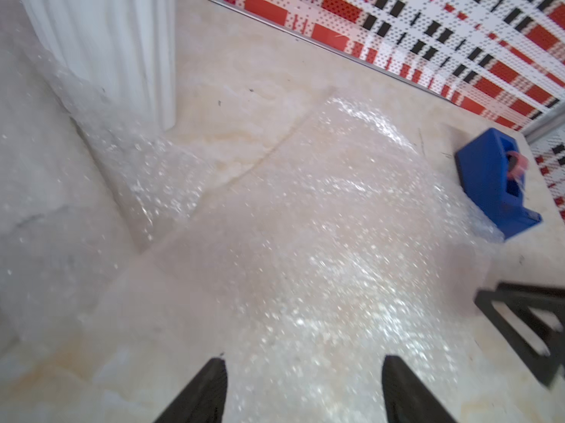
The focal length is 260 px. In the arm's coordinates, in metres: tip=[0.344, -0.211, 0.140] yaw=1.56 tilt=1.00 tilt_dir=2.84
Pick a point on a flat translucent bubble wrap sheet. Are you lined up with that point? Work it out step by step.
Flat translucent bubble wrap sheet: pixel (329, 257)
Going straight down, the gripper lands at: (236, 368)
Offset right in the picture ≈ 0.085 m
Offset up in the picture ≈ 0.095 m
Picture right, in the arm's axes = (cos(yaw), sin(yaw)) = (cos(1.56), sin(1.56)) = (0.011, 1.000)
Picture up, in the arm's axes = (-sin(yaw), cos(yaw)) = (-1.000, 0.011)
Move = offset right × picture right + offset up × picture up = 0.085 × (0.011, 1.000) + 0.095 × (-1.000, 0.011) = (-0.094, 0.086) m
Goal = tip + move = (0.344, -0.211) + (-0.094, 0.086) = (0.250, -0.125) m
Length of the move = √((-0.094)² + 0.086²) = 0.127 m
Lined up (within 0.02 m)? 0.127 ≥ 0.02, so no
